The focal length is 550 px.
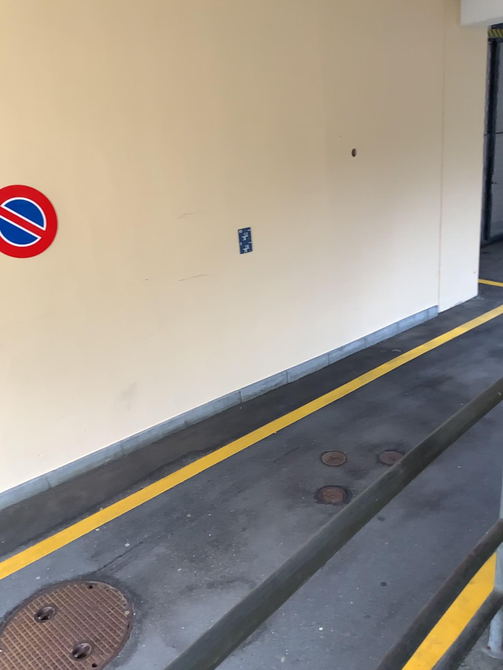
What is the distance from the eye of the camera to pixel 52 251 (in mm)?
4012

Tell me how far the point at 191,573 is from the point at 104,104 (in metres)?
3.25

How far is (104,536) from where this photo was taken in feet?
12.3

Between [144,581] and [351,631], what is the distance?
1248 mm

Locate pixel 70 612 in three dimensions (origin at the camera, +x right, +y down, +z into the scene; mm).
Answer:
(-1024, 1625, 3160)

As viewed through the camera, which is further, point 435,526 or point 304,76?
point 304,76

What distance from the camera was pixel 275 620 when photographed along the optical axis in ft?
9.60

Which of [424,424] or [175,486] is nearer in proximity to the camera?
[175,486]

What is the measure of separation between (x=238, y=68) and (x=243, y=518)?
359cm

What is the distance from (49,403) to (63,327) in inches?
23.5

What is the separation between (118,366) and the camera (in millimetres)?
4547

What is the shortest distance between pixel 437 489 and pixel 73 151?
3.49m

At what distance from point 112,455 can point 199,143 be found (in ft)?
8.84

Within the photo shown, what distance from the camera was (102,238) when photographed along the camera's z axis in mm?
4234

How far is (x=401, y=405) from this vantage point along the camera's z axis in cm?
498

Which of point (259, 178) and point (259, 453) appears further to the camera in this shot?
point (259, 178)

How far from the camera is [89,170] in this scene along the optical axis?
405cm

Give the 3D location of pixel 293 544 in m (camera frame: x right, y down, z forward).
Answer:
(0.27, 1.37, 3.51)

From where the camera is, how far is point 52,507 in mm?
4086

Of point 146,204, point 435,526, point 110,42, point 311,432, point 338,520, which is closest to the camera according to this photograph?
point 338,520

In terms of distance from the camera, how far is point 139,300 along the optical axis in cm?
455

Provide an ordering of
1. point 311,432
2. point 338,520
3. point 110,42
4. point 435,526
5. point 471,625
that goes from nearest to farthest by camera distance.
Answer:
point 338,520, point 471,625, point 435,526, point 110,42, point 311,432

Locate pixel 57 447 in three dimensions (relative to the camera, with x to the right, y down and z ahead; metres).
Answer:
(-1.52, 0.95, 4.37)
